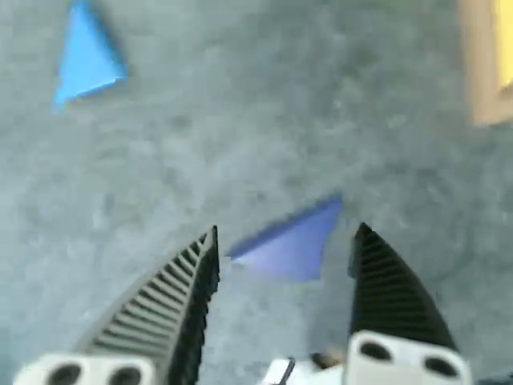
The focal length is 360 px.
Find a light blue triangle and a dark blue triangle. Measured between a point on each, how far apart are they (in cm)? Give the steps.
Light blue triangle: pixel (86, 58), depth ≈ 15.8 cm
Dark blue triangle: pixel (292, 245), depth ≈ 19.0 cm
Difference across the image ≈ 12.6 cm
Depth difference = 19.0 - 15.8 = 3.2 cm
Total distance = √(difference across the image² + depth difference²) = √(12.6² + 3.2²) = 13.0 cm
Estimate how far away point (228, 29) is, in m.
0.158
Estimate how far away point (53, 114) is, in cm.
17.2
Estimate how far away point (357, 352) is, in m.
0.074
